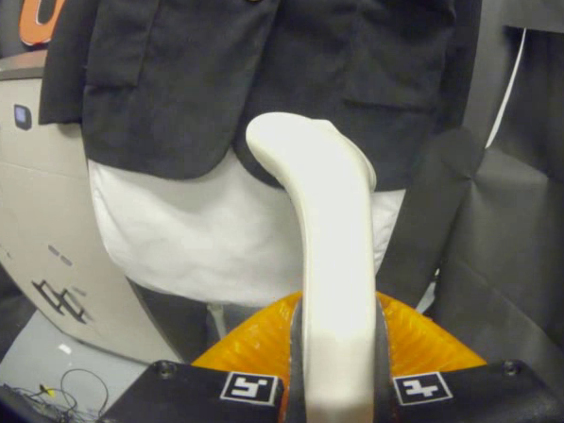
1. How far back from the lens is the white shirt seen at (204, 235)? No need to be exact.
30 centimeters.
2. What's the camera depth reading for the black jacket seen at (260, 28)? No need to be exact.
19 centimeters.
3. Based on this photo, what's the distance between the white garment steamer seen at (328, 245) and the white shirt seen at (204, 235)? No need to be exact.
21 centimeters.
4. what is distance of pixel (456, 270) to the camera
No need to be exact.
84 centimeters.
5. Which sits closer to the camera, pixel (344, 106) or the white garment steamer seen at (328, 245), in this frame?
The white garment steamer seen at (328, 245).
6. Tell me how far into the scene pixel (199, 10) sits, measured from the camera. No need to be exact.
19 centimeters.
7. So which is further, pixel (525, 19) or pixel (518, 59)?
Pixel (518, 59).
